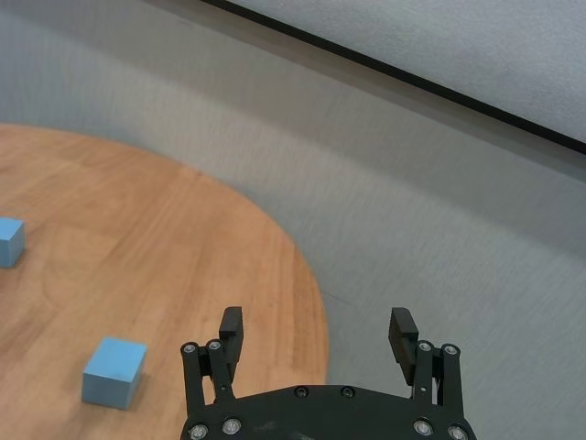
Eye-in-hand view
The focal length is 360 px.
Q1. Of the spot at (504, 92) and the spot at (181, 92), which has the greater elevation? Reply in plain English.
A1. It's the spot at (504, 92).

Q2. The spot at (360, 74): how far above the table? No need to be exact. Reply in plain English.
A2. Its height is 22 centimeters.

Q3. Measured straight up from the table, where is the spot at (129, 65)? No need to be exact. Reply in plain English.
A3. It's 12 centimeters up.

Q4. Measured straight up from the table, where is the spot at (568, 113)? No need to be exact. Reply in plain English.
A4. It's 27 centimeters up.

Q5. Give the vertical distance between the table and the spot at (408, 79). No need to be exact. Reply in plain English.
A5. Its height is 24 centimeters.

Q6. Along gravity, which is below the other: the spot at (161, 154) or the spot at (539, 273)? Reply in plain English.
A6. The spot at (161, 154) is lower.

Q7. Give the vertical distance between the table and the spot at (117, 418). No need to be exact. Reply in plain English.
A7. Its height is 0 centimeters.

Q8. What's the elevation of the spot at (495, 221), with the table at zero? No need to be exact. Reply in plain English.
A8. Its height is 11 centimeters.

